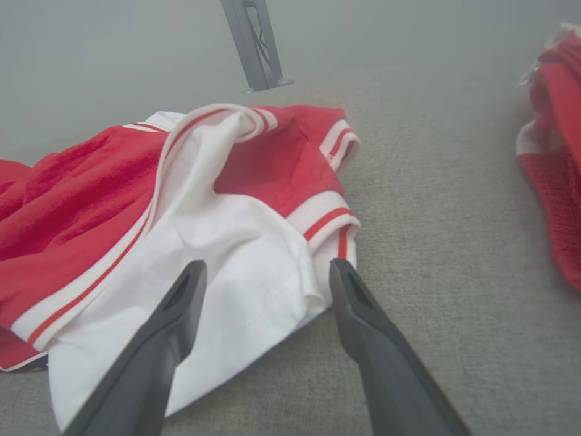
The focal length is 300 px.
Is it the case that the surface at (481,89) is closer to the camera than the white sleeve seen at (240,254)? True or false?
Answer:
False
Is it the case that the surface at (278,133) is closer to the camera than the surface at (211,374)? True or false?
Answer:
False
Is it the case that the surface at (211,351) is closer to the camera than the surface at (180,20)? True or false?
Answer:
True
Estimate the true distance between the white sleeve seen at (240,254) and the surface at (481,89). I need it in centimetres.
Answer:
21.8 cm
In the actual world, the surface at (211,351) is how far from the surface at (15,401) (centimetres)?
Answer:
11.6 cm
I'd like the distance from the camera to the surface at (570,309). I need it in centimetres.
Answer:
11.4 cm
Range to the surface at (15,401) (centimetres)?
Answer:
13.1 cm
